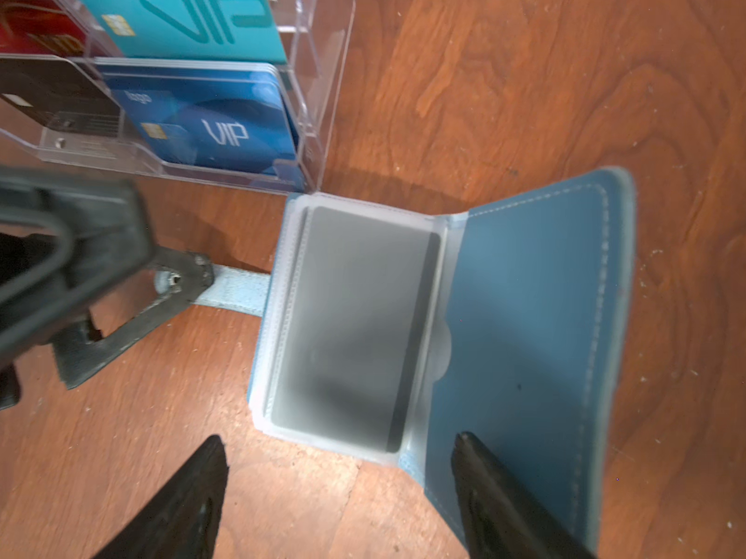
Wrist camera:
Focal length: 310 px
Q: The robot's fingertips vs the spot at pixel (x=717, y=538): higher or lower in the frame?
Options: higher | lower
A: higher
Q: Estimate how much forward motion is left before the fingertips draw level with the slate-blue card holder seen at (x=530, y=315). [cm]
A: 0.7 cm
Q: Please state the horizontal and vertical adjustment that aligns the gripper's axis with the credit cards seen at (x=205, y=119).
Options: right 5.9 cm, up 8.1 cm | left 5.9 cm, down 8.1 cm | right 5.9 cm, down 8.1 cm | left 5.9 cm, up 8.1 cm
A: left 5.9 cm, up 8.1 cm
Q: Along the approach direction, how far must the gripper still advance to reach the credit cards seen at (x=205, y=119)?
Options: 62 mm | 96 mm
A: 96 mm
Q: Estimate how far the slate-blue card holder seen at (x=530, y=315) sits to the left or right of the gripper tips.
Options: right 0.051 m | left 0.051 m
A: right 0.051 m
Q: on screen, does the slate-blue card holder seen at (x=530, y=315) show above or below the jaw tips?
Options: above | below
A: above
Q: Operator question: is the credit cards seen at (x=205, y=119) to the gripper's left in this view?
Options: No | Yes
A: Yes
